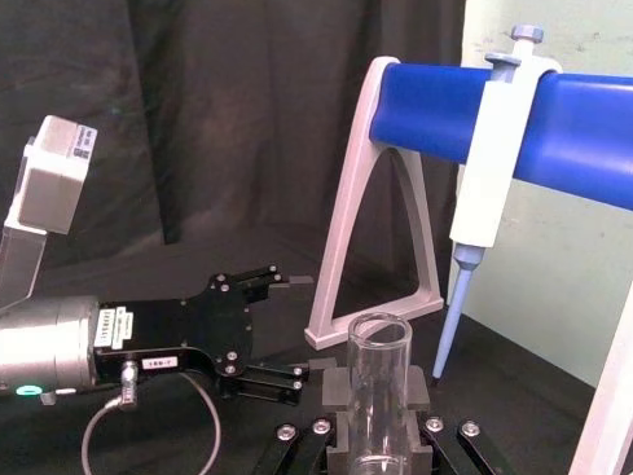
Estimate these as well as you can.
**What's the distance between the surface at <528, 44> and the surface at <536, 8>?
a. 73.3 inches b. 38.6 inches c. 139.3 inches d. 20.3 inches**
d. 20.3 inches

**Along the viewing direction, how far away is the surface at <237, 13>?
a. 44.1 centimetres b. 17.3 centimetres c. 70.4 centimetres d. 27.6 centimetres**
c. 70.4 centimetres

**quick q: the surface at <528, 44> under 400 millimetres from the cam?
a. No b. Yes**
b. Yes

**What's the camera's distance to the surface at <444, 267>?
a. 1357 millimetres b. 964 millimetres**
b. 964 millimetres

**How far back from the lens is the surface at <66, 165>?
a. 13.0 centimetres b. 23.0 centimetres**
b. 23.0 centimetres

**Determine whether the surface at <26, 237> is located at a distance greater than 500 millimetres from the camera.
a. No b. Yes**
a. No

